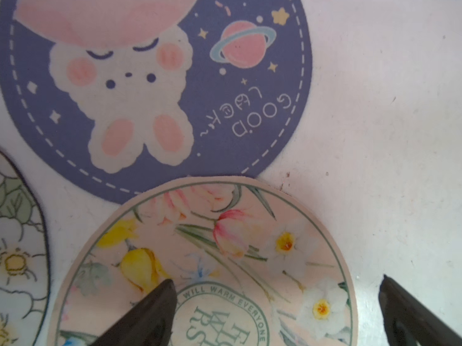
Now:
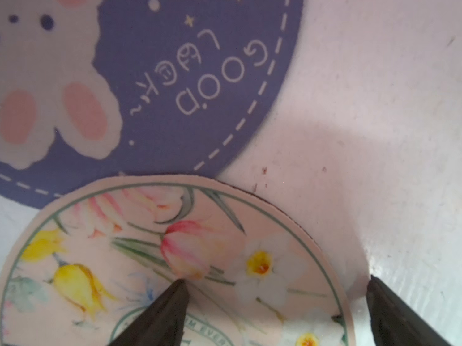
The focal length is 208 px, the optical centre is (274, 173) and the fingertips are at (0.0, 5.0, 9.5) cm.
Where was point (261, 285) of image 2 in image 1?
[286, 259]
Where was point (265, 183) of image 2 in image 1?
[289, 183]
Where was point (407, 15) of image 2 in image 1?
[369, 84]
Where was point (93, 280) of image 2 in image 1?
[155, 261]
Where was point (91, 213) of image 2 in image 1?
[164, 204]
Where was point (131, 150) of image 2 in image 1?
[198, 159]
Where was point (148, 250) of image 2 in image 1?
[203, 233]
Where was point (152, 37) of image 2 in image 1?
[220, 89]
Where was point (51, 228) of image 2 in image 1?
[129, 218]
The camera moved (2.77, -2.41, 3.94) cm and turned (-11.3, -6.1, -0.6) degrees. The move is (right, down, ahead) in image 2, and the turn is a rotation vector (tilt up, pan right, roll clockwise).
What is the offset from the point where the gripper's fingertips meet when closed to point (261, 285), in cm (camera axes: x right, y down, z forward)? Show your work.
Match in image 1: (286, 259)
Lens distortion: small
Corrected for the turn = (286, 259) rotated by (11.3, 6.1, 0.6) degrees = (306, 215)
Disparity in y = 215 − 285 = -70 px
Pixels from centre = 215 − 173 = 42 px
Depth = (focal length × move down − pixels from centre × move ahead) ÷ disparity = (208 × (-2.41) − 42 × 3.94) ÷ (-70) = (-501.28 − 165.48) ÷ (-70) = -666.76 ÷ (-70) = 9.5 cm
Right of the camera ≈ -0.6 cm
Down from the camera ≈ 4.8 cm
From the fingertips = (right, down, depth) − fingertips = (-0.6, 4.8, 9.5) − (0.0, 5.0, 9.5) = (-0.6, -0.2, 0.0) cm
Between the fingers? yes
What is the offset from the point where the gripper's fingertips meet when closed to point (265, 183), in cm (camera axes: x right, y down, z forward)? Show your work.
Match in image 1: (289, 183)
Lens distortion: small
Corrected for the turn = (289, 183) rotated by (11.3, 6.1, 0.6) degrees = (312, 142)
Disparity in x = 312 − 265 = 47 px
Pixels from centre = 312 − 274 = 38 px
Depth = (focal length × move right − pixels from centre × move ahead) ÷ disparity = (208 × 2.77 − 38 × 3.94) ÷ 47 = (576.16 − 149.72) ÷ 47 = 426.44 ÷ 47 = 9.1 cm
Right of the camera = (x − centre x) × depth ÷ focal length = (265 − 274) × 9.1 ÷ 208 = -0.4 cm
Down from the camera = (y − centre y) × depth ÷ focal length = (183 − 173) × 9.1 ÷ 208 = 0.4 cm
From the fingertips = (right, down, depth) − fingertips = (-0.4, 0.4, 9.1) − (0.0, 5.0, 9.5) = (-0.4, -4.6, -0.4) cm
Between the fingers? no
